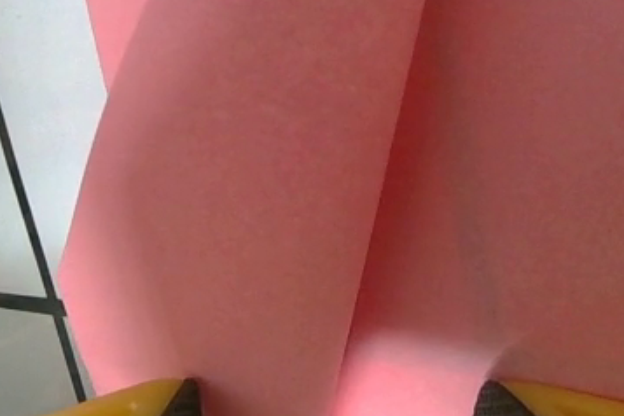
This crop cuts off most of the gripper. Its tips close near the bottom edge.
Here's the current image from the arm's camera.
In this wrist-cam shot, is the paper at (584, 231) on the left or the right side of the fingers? right
